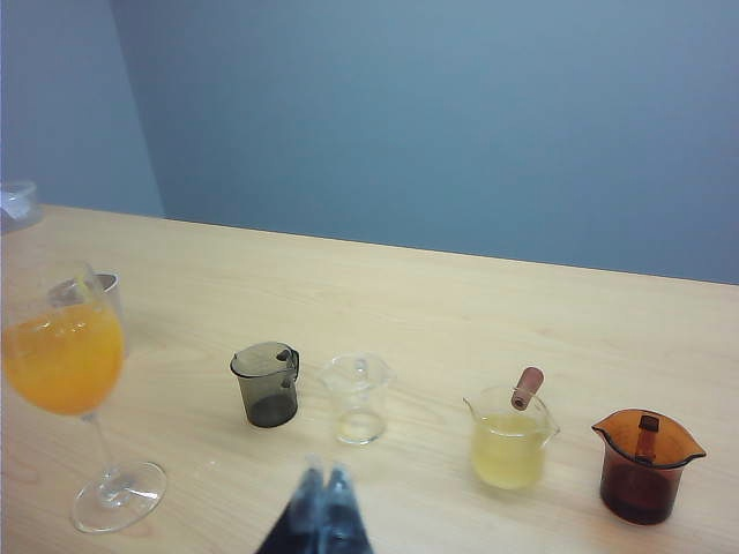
Say the depth of the orange juice at 62,357. Answer in a sentence.

The depth of the orange juice at 62,357 is 34.9 cm.

Would the measuring cup at 512,438 go between two walls 15 cm apart?

yes

How far is the measuring cup at 512,438 from me, looking through this camera? Answer in a sentence.

Along the camera's viewing axis, the measuring cup at 512,438 is 39.7 cm out.

